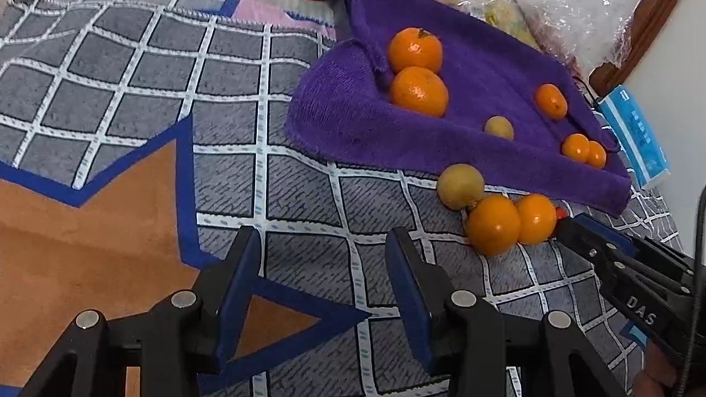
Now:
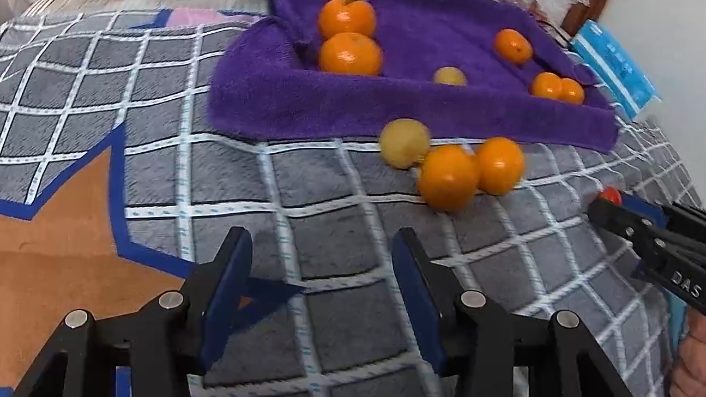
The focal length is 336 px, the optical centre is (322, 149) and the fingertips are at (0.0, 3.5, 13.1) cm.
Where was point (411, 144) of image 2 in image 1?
[468, 190]
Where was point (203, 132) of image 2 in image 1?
[280, 145]
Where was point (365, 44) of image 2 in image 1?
[436, 84]
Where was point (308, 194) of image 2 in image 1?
[374, 223]
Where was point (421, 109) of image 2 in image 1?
[477, 156]
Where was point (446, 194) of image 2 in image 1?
[493, 242]
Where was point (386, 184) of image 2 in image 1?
[439, 222]
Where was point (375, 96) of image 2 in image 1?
[440, 137]
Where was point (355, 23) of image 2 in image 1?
[425, 58]
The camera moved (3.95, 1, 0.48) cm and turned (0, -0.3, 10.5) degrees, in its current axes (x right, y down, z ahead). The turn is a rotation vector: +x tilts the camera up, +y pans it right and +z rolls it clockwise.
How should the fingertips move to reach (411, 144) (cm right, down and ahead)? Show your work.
Same point in image 1: (468, 190)
Lens distortion: too large to triangulate
Depth by eye ≈ 17.0 cm
Right of the camera = (x − centre x) × depth ÷ focal length = (411 − 322) × 17.0 ÷ 336 = 4.5 cm
Down from the camera = (y − centre y) × depth ÷ focal length = (144 − 149) × 17.0 ÷ 336 = -0.3 cm
From the fingertips = (right, down, depth) − fingertips = (4.5, -0.3, 17.0) − (0.0, 3.5, 13.1) = (4.5, -3.8, 3.9) cm
Between the fingers? no
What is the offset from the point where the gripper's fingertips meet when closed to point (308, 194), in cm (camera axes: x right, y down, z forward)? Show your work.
Same point in image 1: (374, 223)
Lens distortion: small
With the camera's turn undone = (374, 223) rotated by (0, 0.3, -10.5) degrees = (388, 212)
Disparity in x = 388 − 308 = 80 px
Pixels from centre = 388 − 322 = 66 px
Depth = (focal length × move right − pixels from centre × move ahead) ÷ disparity = (336 × 3.95 − 66 × 0.48) ÷ 80 = (1327.2 − 31.68) ÷ 80 = 1295.52 ÷ 80 = 16.2 cm
Right of the camera = (x − centre x) × depth ÷ focal length = (308 − 322) × 16.2 ÷ 336 = -0.7 cm
Down from the camera = (y − centre y) × depth ÷ focal length = (194 − 149) × 16.2 ÷ 336 = 2.2 cm
From the fingertips = (right, down, depth) − fingertips = (-0.7, 2.2, 16.2) − (0.0, 3.5, 13.1) = (-0.7, -1.3, 3.1) cm
Between the fingers? no
